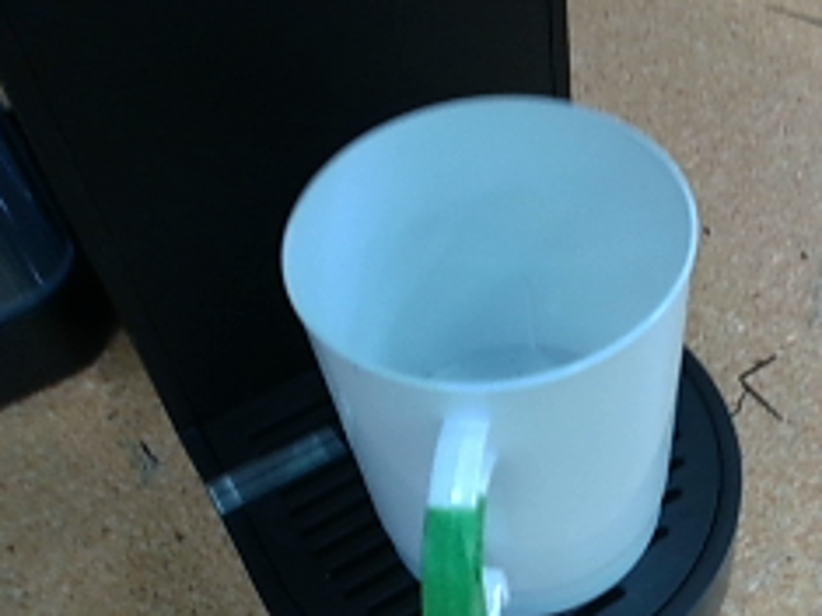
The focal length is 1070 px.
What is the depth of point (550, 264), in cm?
23.7
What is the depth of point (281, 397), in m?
0.271
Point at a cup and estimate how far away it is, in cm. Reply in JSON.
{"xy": [491, 253], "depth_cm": 23.7}
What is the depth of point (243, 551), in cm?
24.3
